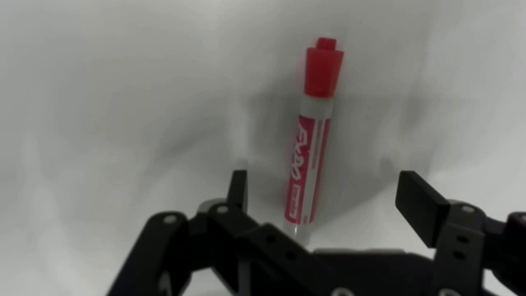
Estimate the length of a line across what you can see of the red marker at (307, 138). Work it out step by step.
Physical span ≈ 1.5 cm
Endpoints: (296, 137), (326, 142)
Span in pixels = √((326 - 296)² + (142 - 137)²) = 30 px
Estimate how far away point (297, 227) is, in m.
0.17
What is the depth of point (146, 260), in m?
0.09
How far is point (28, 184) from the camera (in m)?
0.16
